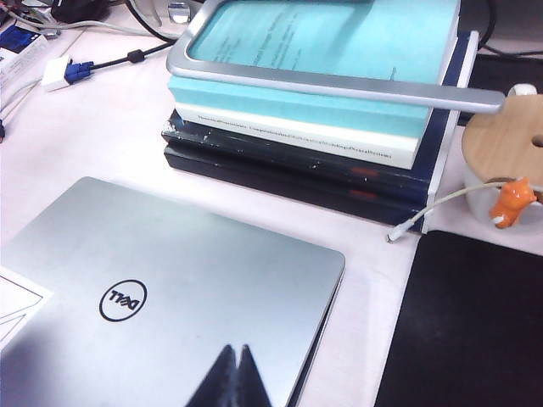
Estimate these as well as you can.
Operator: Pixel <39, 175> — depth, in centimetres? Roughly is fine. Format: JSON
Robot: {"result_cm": 50}
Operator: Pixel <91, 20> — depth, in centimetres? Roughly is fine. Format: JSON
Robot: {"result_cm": 67}
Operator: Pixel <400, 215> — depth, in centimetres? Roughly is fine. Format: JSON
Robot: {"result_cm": 36}
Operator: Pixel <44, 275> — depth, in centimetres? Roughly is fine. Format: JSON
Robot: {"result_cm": 40}
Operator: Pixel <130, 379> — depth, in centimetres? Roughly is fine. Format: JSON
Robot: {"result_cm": 33}
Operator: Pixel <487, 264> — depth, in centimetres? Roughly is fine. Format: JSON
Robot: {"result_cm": 33}
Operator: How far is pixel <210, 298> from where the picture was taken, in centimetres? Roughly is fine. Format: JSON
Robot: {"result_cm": 35}
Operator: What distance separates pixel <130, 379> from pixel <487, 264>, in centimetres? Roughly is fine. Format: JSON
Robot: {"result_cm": 32}
